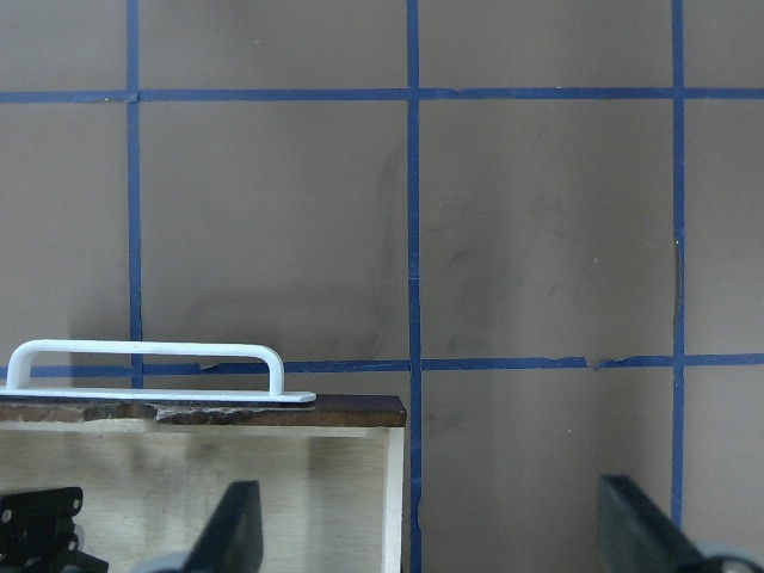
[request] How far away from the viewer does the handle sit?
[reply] Roughly 33.5 cm.
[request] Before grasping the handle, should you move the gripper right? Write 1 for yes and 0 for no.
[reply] 0
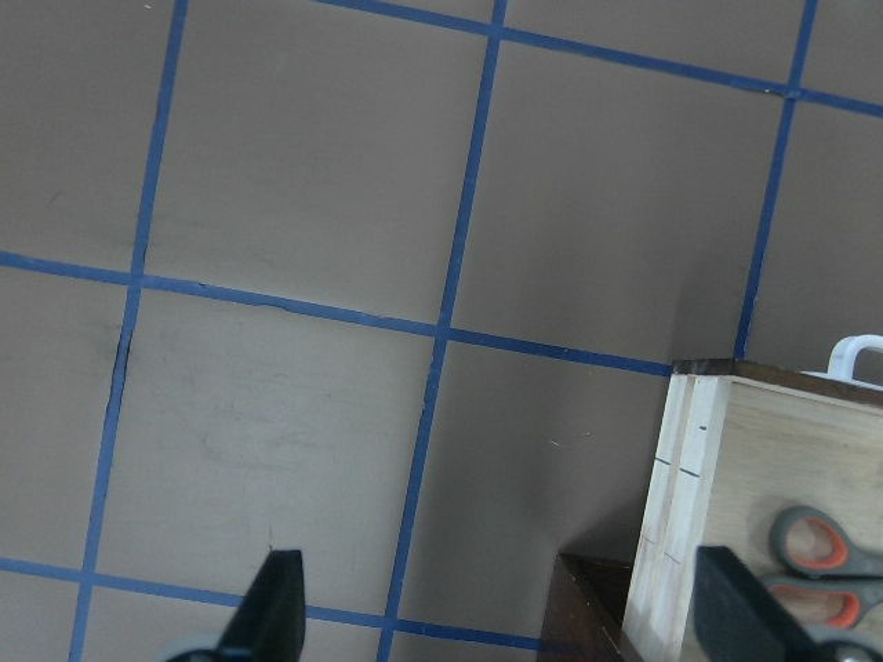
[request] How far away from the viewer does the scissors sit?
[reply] Roughly 39.2 cm.
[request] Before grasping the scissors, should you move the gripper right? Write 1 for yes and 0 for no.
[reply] 1
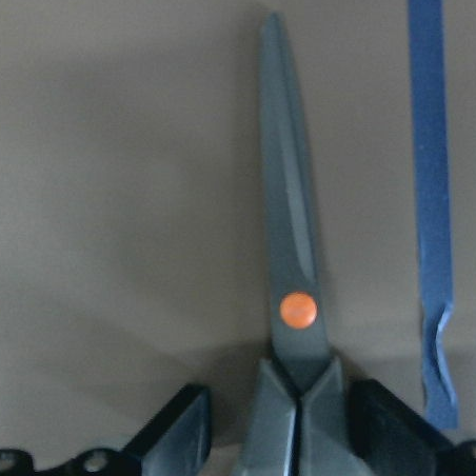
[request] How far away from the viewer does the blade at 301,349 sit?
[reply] Roughly 13.7 cm.
